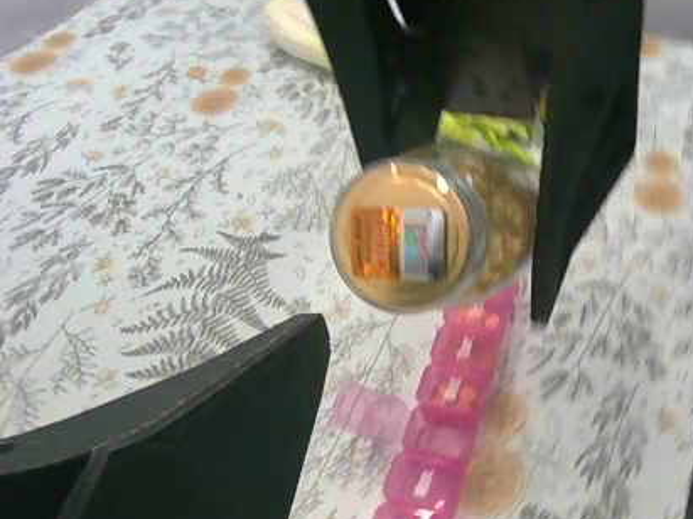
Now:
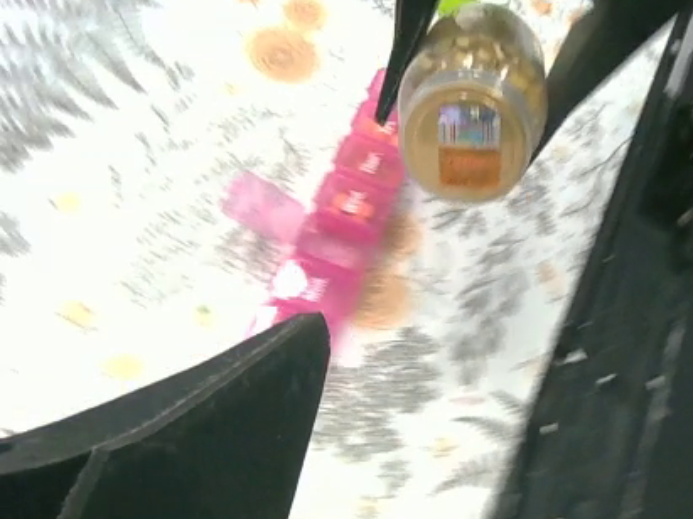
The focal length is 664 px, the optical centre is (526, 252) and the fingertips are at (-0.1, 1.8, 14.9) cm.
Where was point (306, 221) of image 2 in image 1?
[411, 417]
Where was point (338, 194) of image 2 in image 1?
[440, 385]
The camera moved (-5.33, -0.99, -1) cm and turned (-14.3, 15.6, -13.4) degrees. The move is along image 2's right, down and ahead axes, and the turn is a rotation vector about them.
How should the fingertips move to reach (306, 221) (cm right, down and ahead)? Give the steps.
Match in image 1: (411, 417)
Lens distortion: small
With the camera's turn undone = (411, 417) rotated by (14.3, -15.6, 13.4) degrees = (198, 201)
Parallax in x = 198 - 306 = -108 px
Pixels from centre = 198 - 526 = -328 px
Depth = (focal length * move right - pixels from centre * move ahead) / parallax = (664 * (-5.33) - (-328) * (-1)) / (-108) = (-3539.12 - 328) / (-108) = -3867.12 / (-108) = 35.8 cm
Right of the camera = (x - centre x) * depth / focal length = (306 - 526) * 35.8 / 664 = -11.9 cm
Down from the camera = (y - centre y) * depth / focal length = (221 - 252) * 35.8 / 664 = -1.7 cm
Offset = (right, down, depth) - fingertips = (-11.9, -1.7, 35.8) - (-0.1, 1.8, 14.9) = (-11.8, -3.5, 20.9) cm
If I closed now, would that point be between the fingertips? no
